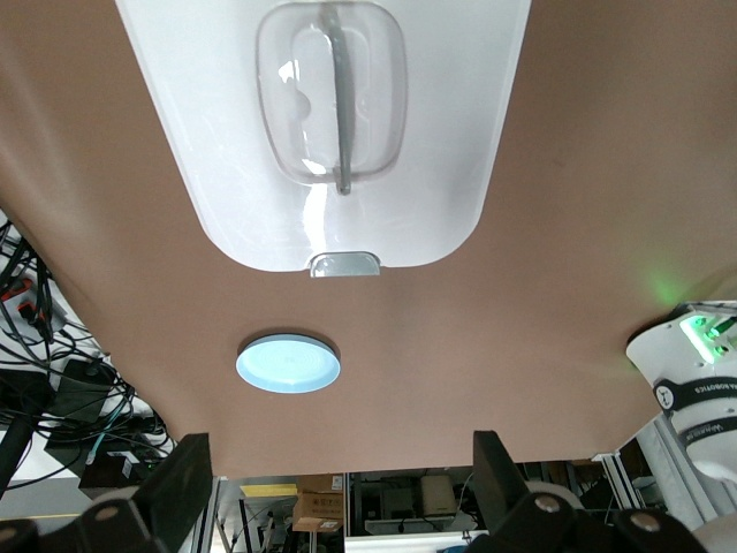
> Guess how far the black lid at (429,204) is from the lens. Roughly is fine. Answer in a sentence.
The camera can't see the black lid from here.
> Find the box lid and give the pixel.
(230,173)
